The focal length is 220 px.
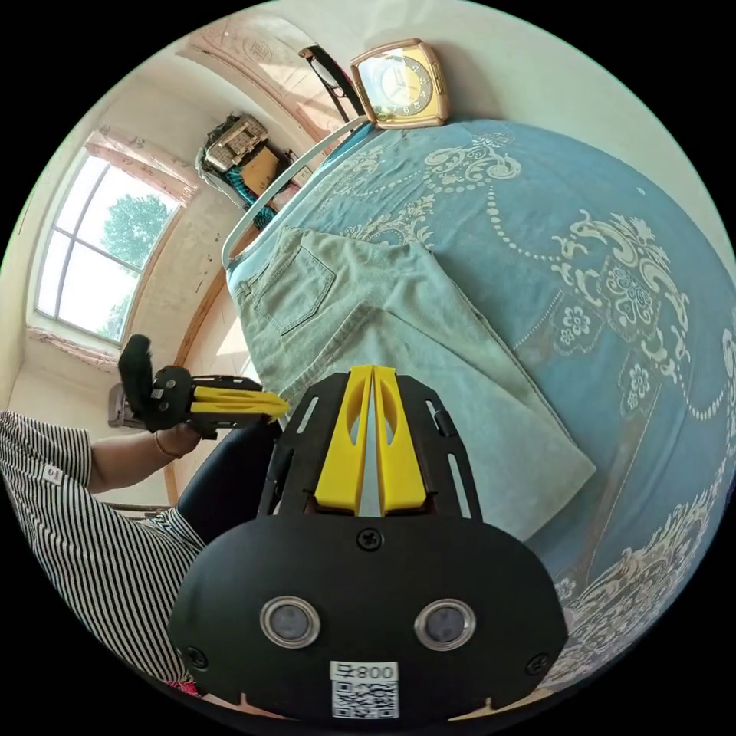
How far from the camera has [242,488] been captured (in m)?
0.356

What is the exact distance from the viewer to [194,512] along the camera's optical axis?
1.000 feet

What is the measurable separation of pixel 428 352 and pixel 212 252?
132.51 inches

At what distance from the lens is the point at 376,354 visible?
1.013 feet

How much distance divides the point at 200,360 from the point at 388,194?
9.667ft

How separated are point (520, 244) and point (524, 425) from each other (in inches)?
10.79

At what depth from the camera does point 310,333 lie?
386 millimetres

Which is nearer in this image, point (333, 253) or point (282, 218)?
point (333, 253)

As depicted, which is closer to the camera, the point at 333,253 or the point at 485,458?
the point at 485,458

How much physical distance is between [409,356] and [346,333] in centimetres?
11.1

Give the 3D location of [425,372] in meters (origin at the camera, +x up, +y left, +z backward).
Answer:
(0.002, -0.076, -0.266)

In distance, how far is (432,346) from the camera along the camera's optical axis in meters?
0.266

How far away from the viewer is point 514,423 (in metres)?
0.182

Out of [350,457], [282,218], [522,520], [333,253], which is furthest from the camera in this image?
[282,218]

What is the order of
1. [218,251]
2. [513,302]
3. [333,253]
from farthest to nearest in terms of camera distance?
[218,251]
[333,253]
[513,302]

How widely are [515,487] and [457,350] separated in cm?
16.7

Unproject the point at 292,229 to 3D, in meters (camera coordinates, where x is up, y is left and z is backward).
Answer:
(0.402, 0.204, -0.498)

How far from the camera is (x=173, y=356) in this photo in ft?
8.784

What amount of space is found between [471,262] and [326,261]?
0.287 metres

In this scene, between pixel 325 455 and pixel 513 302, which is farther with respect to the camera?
pixel 513 302

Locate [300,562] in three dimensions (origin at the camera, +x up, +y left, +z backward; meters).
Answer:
(-0.045, 0.016, -0.039)

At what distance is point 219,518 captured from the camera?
0.318m

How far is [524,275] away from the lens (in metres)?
0.238
